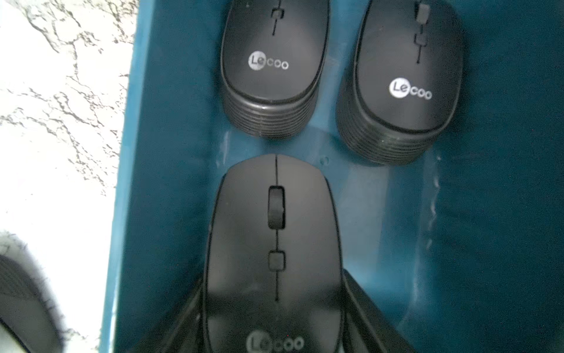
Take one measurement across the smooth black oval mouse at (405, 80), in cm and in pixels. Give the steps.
Physical span ≈ 5.6 cm
Edge pixels: (352, 66), (458, 94)
Span in pixels = √((458 - 352)² + (94 - 66)²) = 110 px
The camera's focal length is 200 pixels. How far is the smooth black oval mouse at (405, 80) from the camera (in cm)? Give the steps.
Distance = focal length × physical span / span in pixels = 200 × 5.6 / 110 = 10.2 cm
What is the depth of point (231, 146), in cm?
13.0
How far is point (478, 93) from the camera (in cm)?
10.6
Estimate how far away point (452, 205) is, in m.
0.114
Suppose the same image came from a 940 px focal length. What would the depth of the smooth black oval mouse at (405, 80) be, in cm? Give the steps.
Distance = focal length × physical span / span in pixels = 940 × 5.6 / 110 = 47.9 cm
